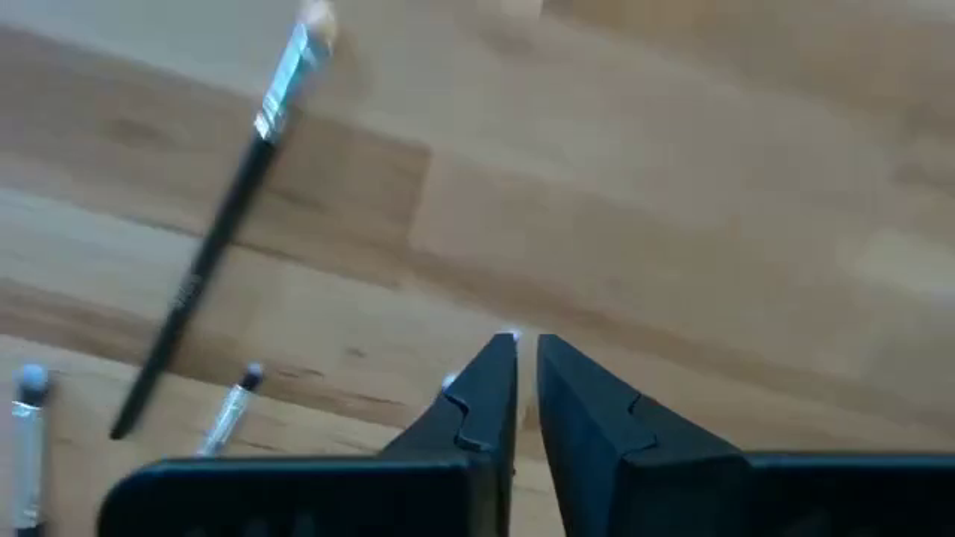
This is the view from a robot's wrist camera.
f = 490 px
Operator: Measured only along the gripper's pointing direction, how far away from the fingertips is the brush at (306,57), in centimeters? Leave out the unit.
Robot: 4.9
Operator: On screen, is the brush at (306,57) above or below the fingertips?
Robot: Above
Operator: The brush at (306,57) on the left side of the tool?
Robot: Yes
